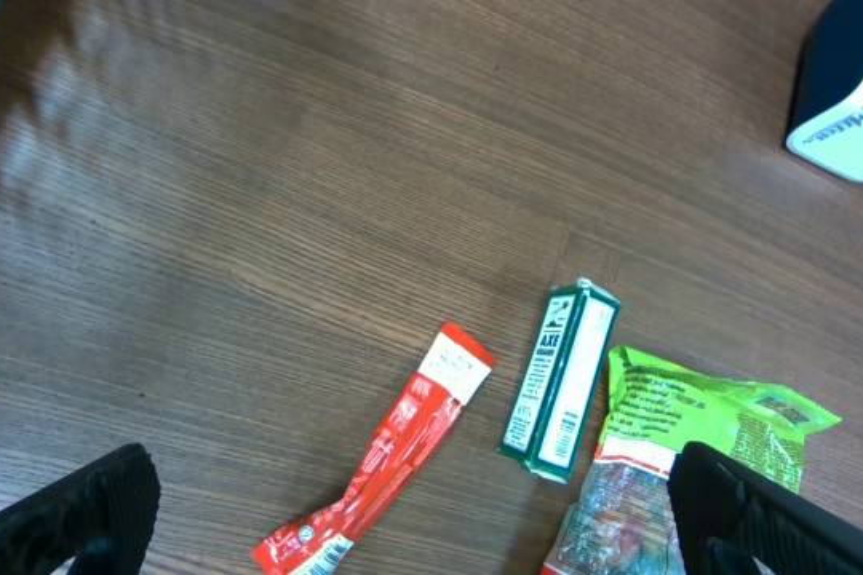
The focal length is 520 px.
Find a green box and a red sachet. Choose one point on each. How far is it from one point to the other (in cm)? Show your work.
Green box: at (540, 440), depth ~ 24.8 cm
Red sachet: at (304, 550), depth ~ 23.6 cm
Difference in the image plane ~ 12.1 cm
Depth difference = 24.8 - 23.6 = 1.2 cm
Distance = sqrt(difference in the image plane**2 + depth difference**2) = sqrt(12.1**2 + 1.2**2) = 12.2 cm
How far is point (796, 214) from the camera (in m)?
0.353
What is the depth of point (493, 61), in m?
0.303
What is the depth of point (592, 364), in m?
0.258
